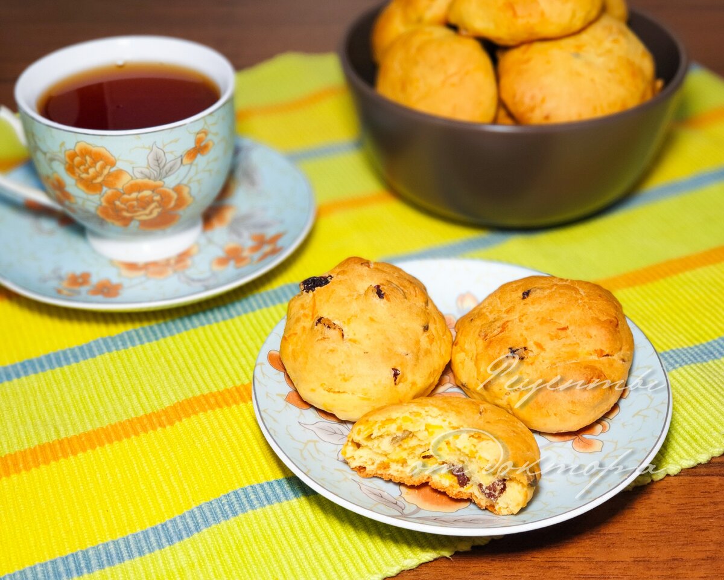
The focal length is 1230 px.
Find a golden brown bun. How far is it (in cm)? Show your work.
Position in the image: (449, 450)
Edges: (350, 431), (539, 467)
Span in the image = √((539 − 350)² + (467 − 431)²) = 192 px
Physical span ≈ 6.8 cm
Depth = focal length × physical span / span in the image = 1230 × 6.8 / 192 = 43.6 cm
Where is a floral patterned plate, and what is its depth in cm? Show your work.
Position in the image: (429, 509)
Edges: (258, 422), (663, 436)
Span in the image = √((663 − 258)² + (436 − 422)²) = 405 px
Physical span ≈ 14.8 cm
Depth = focal length × physical span / span in the image = 1230 × 14.8 / 405 = 44.9 cm
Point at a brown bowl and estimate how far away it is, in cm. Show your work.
Position in the image: (514, 151)
Edges: (366, 148), (659, 145)
Span in the image = √((659 − 366)² + (148 − 145)²) = 293 px
Physical span ≈ 14.0 cm
Depth = focal length × physical span / span in the image = 1230 × 14.0 / 293 = 58.8 cm
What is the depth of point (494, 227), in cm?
62.3
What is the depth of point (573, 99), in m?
0.561
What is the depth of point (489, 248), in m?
0.609
